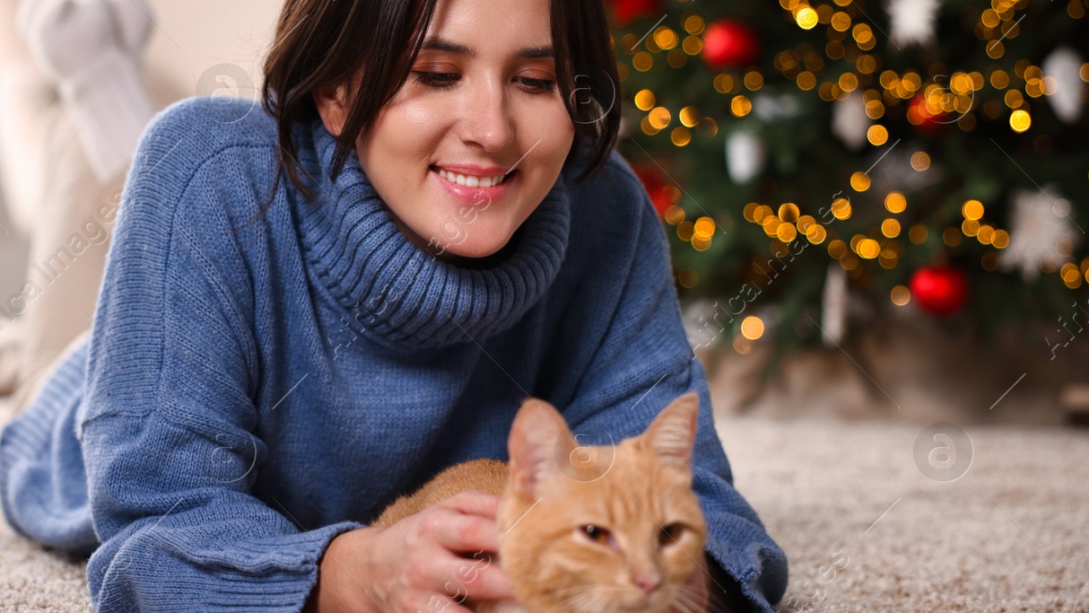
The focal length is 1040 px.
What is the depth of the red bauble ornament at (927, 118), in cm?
220.3
